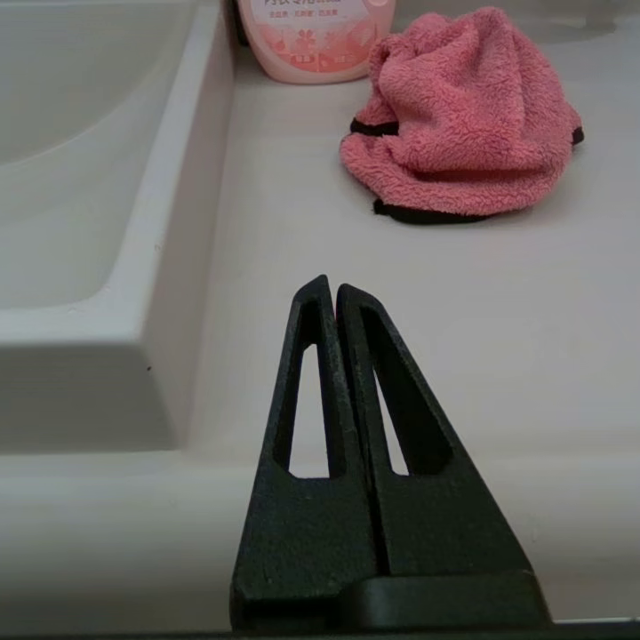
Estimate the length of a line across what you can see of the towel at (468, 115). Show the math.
Physical size ≈ 12.1 cm
Opposite edges: (361, 184), (551, 64)
Size in the image = √((551 - 361)² + (184 - 64)²) = 225 px
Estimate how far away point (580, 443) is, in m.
0.209
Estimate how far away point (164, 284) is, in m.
0.212
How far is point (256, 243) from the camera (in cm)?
29.5
